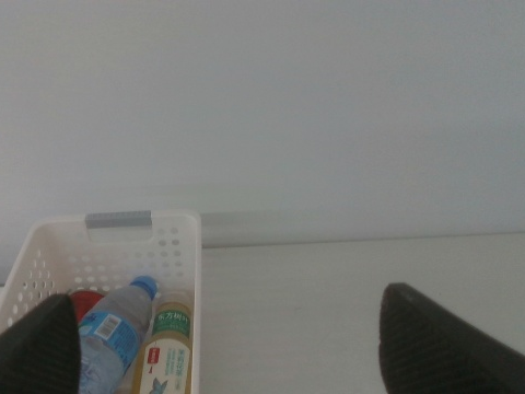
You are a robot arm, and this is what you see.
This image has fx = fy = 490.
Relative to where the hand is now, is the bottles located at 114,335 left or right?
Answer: left
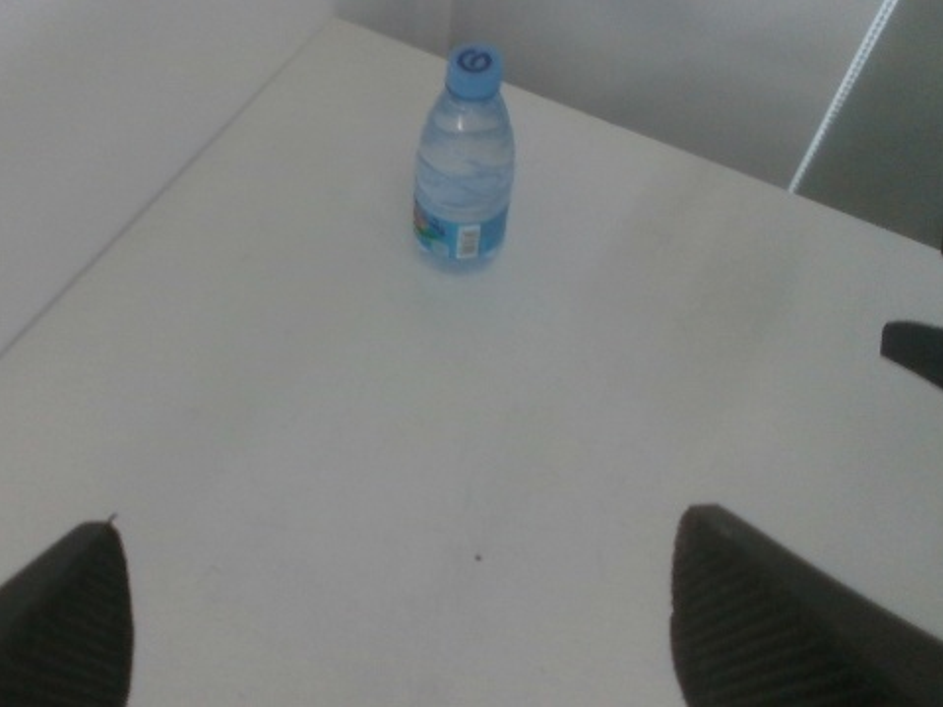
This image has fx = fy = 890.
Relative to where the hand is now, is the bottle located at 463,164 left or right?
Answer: right
